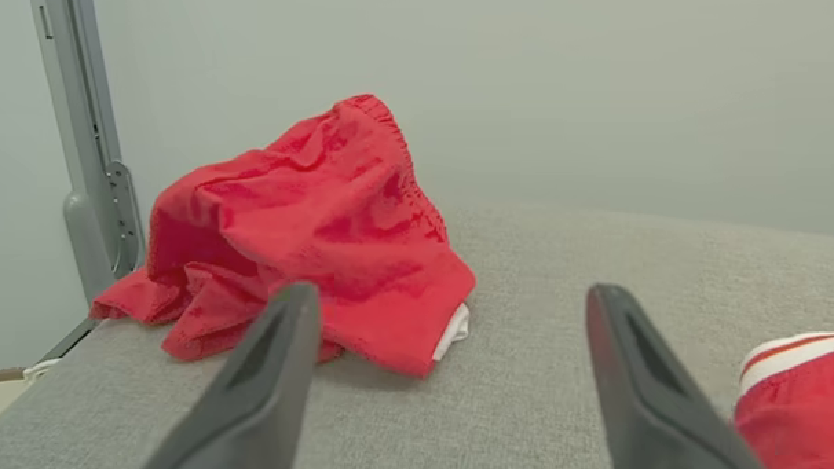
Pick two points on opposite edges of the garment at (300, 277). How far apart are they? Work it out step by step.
Real span ≈ 16.6 cm
Opposite edges: (165, 341), (437, 213)
Span in pixels = √((437 - 165)² + (341 - 213)²) = 301 px
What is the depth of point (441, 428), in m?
0.301
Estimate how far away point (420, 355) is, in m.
0.316
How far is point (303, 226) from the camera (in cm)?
31.9
